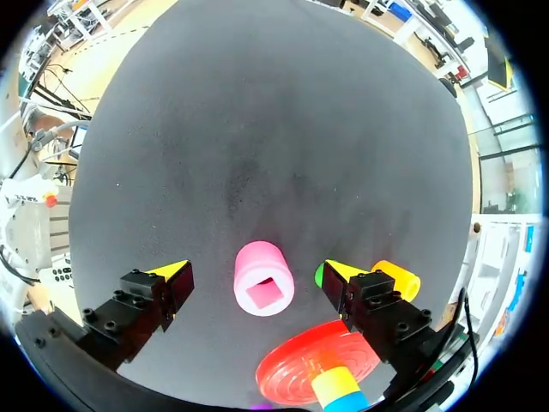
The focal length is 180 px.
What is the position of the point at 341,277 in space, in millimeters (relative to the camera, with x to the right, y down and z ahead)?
(37, 37, 77)

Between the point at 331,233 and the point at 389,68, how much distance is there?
246mm

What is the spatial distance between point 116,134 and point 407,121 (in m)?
0.333

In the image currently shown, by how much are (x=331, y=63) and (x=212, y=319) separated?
0.951ft

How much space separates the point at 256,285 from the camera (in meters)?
0.092

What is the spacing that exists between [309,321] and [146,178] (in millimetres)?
199

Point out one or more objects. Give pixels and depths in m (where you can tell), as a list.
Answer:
- orange cylinder [396, 278]
- pink cylinder [263, 278]: 0.089 m

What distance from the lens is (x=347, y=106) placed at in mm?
149

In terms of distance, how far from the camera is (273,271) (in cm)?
8.9

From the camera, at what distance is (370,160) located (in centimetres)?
14.9

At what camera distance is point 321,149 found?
146mm

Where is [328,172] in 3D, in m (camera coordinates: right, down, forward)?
(0.054, -0.023, 0.146)

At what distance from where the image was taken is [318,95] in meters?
0.147

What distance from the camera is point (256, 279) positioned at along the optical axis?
0.088 metres

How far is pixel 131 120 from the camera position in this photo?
0.440 feet
